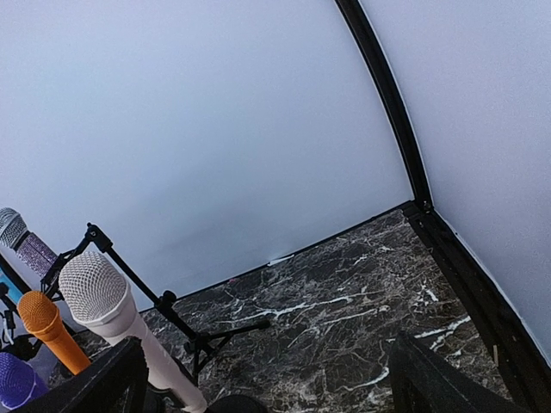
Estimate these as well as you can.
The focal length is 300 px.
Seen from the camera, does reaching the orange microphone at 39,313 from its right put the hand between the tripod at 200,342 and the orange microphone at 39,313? Yes
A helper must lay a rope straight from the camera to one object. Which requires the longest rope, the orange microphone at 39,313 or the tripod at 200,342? The tripod
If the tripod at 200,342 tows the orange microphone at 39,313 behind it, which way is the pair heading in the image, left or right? Right
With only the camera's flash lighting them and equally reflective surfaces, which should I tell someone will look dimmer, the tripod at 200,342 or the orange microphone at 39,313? The tripod
